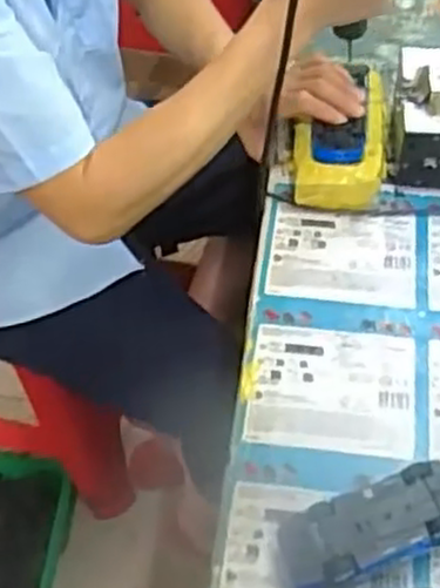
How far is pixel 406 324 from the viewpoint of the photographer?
720 mm

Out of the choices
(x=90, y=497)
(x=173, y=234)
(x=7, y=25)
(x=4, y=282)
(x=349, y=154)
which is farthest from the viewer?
(x=90, y=497)

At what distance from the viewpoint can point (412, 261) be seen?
0.76 meters

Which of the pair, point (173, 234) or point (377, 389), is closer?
point (377, 389)

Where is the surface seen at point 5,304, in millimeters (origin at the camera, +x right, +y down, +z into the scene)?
(-221, 9, 894)

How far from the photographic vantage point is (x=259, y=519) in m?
0.63

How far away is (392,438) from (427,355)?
8.3 cm

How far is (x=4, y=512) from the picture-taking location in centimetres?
137.2

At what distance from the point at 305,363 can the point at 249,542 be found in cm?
15.1

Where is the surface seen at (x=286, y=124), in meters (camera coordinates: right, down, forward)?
(0.068, -0.171, 0.838)

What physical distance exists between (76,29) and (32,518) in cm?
78.5

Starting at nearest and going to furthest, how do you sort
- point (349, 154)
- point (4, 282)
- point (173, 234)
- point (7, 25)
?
point (7, 25) → point (349, 154) → point (4, 282) → point (173, 234)

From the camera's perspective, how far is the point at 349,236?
77.6cm

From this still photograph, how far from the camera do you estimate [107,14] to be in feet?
3.07

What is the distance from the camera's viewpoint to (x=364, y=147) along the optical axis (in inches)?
30.33

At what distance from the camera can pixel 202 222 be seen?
3.749ft

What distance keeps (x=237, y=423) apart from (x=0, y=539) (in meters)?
0.79

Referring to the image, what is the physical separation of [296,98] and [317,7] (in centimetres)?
12.3

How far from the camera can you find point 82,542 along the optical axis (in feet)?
4.48

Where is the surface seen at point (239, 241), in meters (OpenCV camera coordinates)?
(0.028, -0.075, 1.188)

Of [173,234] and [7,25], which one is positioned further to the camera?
[173,234]

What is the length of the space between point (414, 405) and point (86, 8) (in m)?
0.55

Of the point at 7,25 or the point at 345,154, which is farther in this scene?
the point at 345,154
